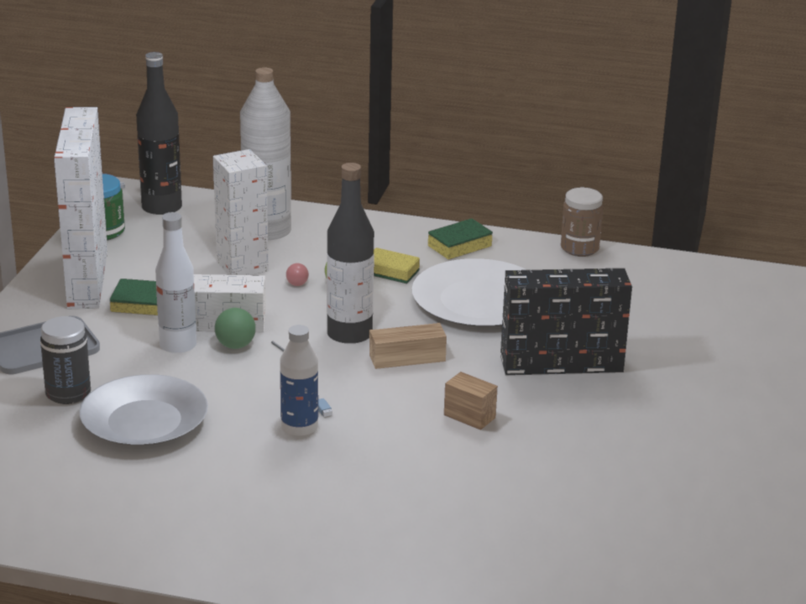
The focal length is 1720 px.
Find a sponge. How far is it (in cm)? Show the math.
Position in the image: (460, 238)
Endpoints: (431, 247), (489, 229)
Size in the image = √((489 - 431)² + (247 - 229)²) = 61 px
Physical size ≈ 11.2 cm
Distance = focal length × physical size / size in the image = 1720 × 11.2 / 61 = 315.8 cm
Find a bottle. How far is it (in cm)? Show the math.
Position in the image: (350, 264)
Endpoints: (327, 253), (374, 253)
Size in the image = 374 - 327 = 47 px
Physical size ≈ 7.5 cm
Distance = focal length × physical size / size in the image = 1720 × 7.5 / 47 = 274.5 cm
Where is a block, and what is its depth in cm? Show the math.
Position in the image: (470, 400)
Endpoints: (445, 390), (495, 410)
Size in the image = √((495 - 445)² + (410 - 390)²) = 54 px
Physical size ≈ 8.3 cm
Distance = focal length × physical size / size in the image = 1720 × 8.3 / 54 = 264.4 cm
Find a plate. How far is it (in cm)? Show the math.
Position in the image: (143, 408)
Endpoints: (80, 408), (206, 408)
Size in the image = 206 - 80 = 126 px
Physical size ≈ 19.0 cm
Distance = focal length × physical size / size in the image = 1720 × 19.0 / 126 = 259.4 cm
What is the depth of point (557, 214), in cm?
522.9
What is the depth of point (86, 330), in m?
2.825
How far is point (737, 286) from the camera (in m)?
3.016
